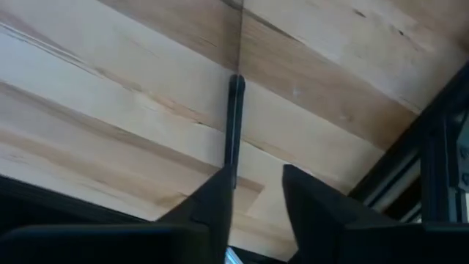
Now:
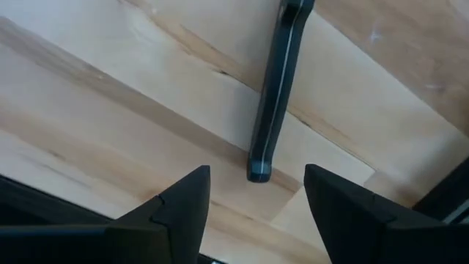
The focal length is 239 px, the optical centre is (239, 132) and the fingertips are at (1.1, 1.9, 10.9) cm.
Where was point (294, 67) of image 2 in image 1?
[241, 118]
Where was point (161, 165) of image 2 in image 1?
[167, 182]
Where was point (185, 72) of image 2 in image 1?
[175, 125]
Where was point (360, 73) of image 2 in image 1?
[291, 115]
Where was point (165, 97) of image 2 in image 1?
[165, 140]
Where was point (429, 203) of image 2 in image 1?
[356, 192]
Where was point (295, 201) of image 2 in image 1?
[261, 198]
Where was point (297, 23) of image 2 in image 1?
[240, 97]
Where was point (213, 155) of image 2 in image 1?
[200, 173]
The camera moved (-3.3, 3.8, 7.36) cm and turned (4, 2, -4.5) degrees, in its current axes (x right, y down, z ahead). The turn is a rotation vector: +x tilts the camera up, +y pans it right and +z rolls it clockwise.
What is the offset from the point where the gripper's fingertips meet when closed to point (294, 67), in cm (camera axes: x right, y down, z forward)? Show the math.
In image 1: (241, 118)
Lens distortion: small
With the camera's turn undone = (241, 118) rotated by (-4, -2, 4.5) degrees = (233, 135)
Disparity in y = 135 - 67 = 68 px
Pixels from centre = 135 - 132 = 3 px
Depth = (focal length * move down - pixels from centre * move ahead) / disparity = (239 * 3.8 - 3 * 7.36) / 68 = (908.2 - 22.08) / 68 = 886.12 / 68 = 13.0 cm
Right of the camera = (x - centre x) * depth / focal length = (294 - 239) * 13.0 / 239 = 3.0 cm
Down from the camera = (y - centre y) * depth / focal length = (67 - 132) * 13.0 / 239 = -3.5 cm
Offset = (right, down, depth) - fingertips = (3.0, -3.5, 13.0) - (1.1, 1.9, 10.9) = (1.9, -5.4, 2.1) cm
Between the fingers? no
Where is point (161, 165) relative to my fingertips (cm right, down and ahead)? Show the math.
In image 1: (167, 182)
Lens distortion: small
With the camera's turn undone = (167, 182) rotated by (-4, -2, 4.5) degrees = (152, 194)
Disparity in y = 194 - 165 = 29 px
Pixels from centre = 194 - 132 = 62 px
Depth = (focal length * move down - pixels from centre * move ahead) / disparity = (239 * 3.8 - 62 * 7.36) / 29 = (908.2 - 456.32) / 29 = 451.88 / 29 = 15.6 cm
Right of the camera = (x - centre x) * depth / focal length = (161 - 239) * 15.6 / 239 = -5.1 cm
Down from the camera = (y - centre y) * depth / focal length = (165 - 132) * 15.6 / 239 = 2.2 cm
Offset = (right, down, depth) - fingertips = (-5.1, 2.2, 15.6) - (1.1, 1.9, 10.9) = (-6.2, 0.3, 4.7) cm
Between the fingers? no
